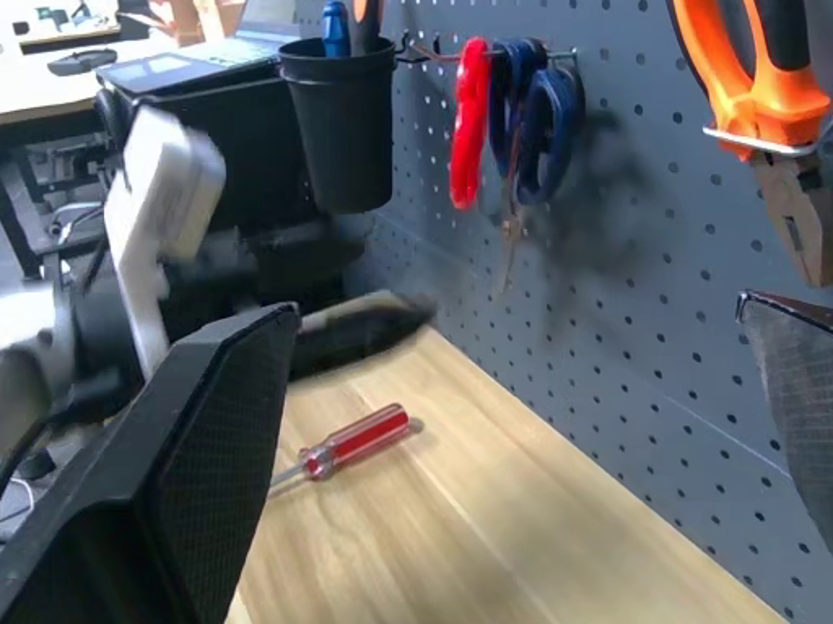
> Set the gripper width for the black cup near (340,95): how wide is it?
6.3 centimetres.
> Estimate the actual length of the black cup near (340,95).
11.0 centimetres.
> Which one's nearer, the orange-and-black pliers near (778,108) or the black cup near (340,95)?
The orange-and-black pliers.
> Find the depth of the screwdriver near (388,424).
47.1 centimetres.
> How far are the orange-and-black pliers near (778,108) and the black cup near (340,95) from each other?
29.1 centimetres.
